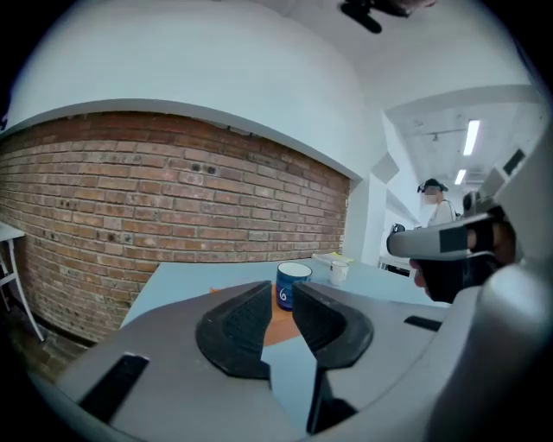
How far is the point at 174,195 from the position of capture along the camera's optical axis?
0.470m

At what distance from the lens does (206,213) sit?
0.544 meters

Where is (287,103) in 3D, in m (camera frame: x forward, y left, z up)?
(0.538, -0.046, 0.607)

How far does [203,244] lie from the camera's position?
54.6cm

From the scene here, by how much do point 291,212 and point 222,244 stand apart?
16.54 inches

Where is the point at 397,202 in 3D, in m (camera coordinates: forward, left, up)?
(1.568, -1.819, 0.273)

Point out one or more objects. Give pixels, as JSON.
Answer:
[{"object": "blue mug", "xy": [291, 279]}]

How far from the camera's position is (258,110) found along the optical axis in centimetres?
47.6

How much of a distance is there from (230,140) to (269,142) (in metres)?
0.212

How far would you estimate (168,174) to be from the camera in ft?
1.466

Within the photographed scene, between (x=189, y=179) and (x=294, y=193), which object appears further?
(x=294, y=193)

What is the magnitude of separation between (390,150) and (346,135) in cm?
41.1

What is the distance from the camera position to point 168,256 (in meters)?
0.469

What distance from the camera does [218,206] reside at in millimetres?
568

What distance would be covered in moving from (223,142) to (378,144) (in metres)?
1.107

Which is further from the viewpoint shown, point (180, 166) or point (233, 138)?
point (233, 138)

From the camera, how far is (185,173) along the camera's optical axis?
481 mm

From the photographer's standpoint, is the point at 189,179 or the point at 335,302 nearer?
the point at 335,302
